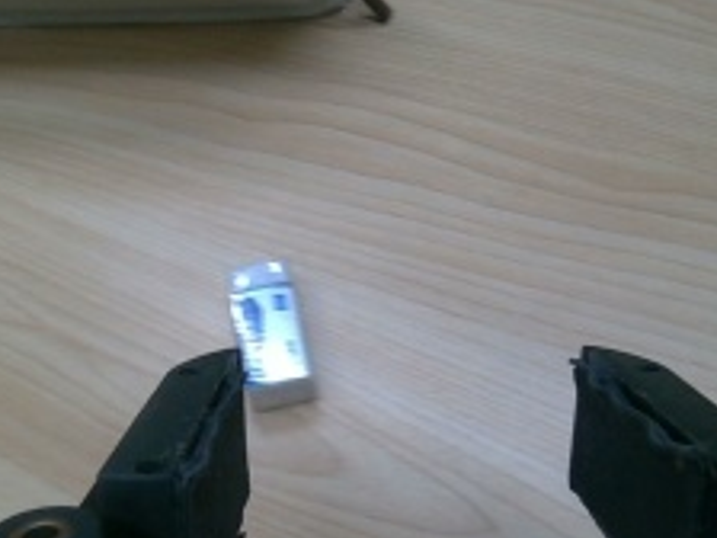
need width of the small white eraser
Use a full sentence.
The small white eraser measures 1.7 centimetres across.
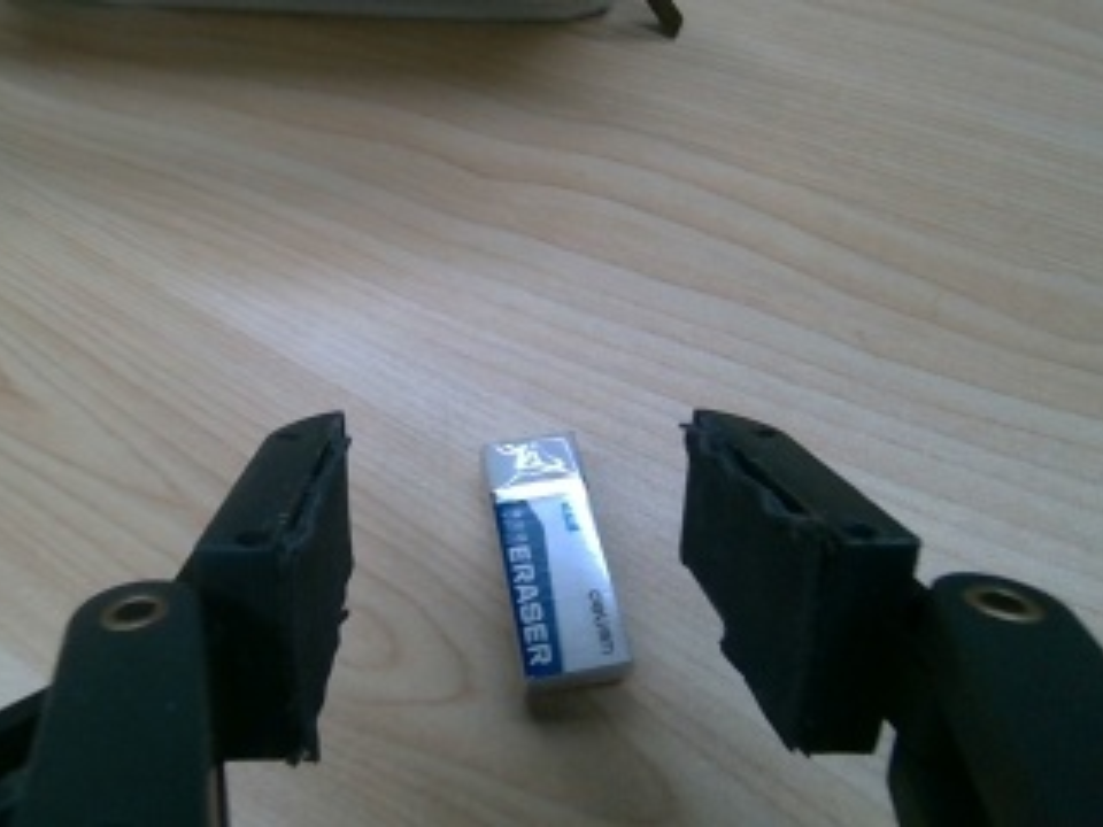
need width of the white eraser
Use a full sentence.
The white eraser measures 1.7 centimetres across.
